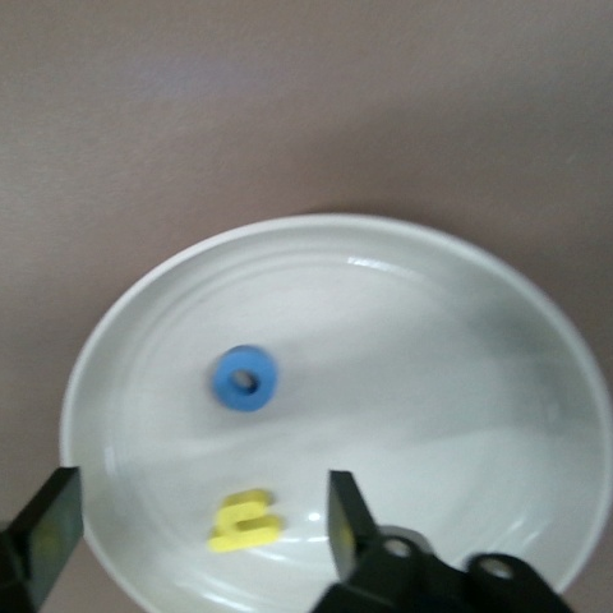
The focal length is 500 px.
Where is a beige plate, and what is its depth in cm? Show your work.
Location: (442, 383)
Endpoints: (60, 435), (605, 389)
Span in pixels = √((605 - 60)² + (435 - 389)²) = 547 px
Physical span ≈ 19.0 cm
Depth = focal length · physical span / span in pixels = 500 · 19.0 / 547 = 17.4 cm
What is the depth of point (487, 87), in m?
0.157
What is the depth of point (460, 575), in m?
0.106
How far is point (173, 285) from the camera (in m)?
0.173
